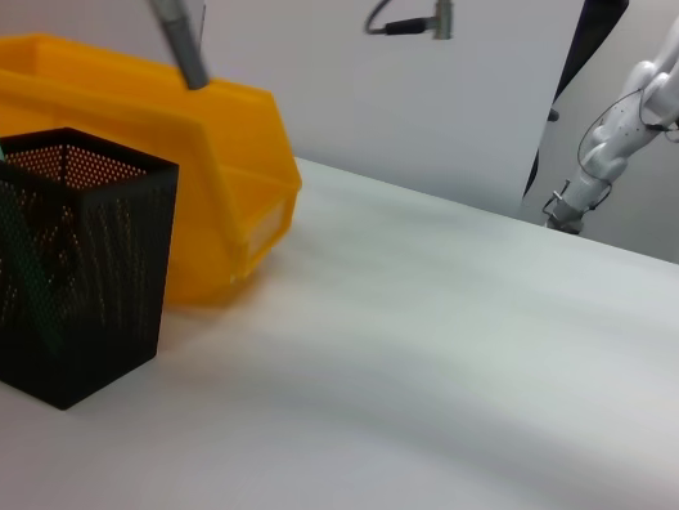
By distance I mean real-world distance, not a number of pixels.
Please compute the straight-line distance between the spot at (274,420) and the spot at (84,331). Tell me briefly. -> About 0.105 m apart.
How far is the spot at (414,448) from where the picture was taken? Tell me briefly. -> About 0.404 m from the camera.
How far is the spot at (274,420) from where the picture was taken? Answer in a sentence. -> It's 0.402 m away.
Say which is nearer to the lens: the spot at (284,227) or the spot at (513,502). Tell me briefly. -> The spot at (513,502), it seems.
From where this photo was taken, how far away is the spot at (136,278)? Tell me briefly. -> 0.391 m or so.
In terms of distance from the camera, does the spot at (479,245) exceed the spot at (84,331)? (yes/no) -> Yes.
